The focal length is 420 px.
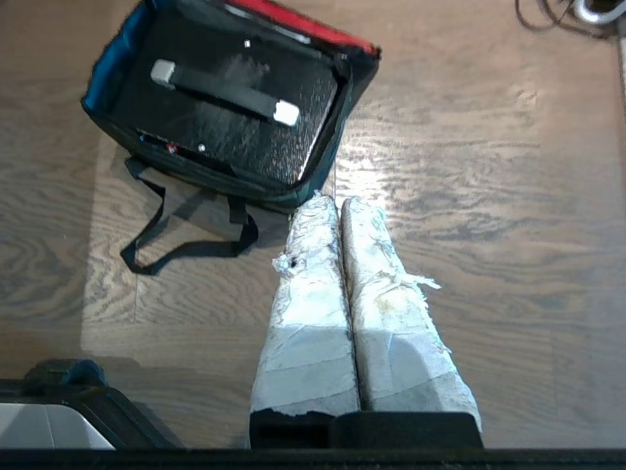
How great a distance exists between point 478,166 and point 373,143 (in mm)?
160

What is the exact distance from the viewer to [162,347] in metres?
0.594

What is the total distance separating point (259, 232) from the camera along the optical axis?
2.031 ft

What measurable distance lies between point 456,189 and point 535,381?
29.0 cm

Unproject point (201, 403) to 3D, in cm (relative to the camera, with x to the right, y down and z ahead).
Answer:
(-15.8, 23.7, 58.2)

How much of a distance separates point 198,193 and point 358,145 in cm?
25.2

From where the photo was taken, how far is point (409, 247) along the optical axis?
61.3cm

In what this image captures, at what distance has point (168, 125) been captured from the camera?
0.498 m

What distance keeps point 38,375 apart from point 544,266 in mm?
679

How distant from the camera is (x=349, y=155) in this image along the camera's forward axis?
63.7 centimetres

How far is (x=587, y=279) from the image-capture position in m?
0.606

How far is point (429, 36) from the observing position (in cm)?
66.7

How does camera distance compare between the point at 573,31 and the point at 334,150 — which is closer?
the point at 334,150

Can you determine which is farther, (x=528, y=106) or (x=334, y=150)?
(x=528, y=106)

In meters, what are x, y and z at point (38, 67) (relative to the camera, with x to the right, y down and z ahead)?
(-0.444, -0.270, 0.659)

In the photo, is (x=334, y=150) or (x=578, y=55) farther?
(x=578, y=55)

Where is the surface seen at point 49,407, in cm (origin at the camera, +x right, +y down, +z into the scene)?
(-22.6, 14.8, 34.9)

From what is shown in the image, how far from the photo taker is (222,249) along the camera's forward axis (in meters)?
0.615

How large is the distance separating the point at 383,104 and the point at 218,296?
15.15 inches

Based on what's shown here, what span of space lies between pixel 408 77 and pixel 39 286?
2.110 ft

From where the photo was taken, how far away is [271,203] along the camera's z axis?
1.638 ft
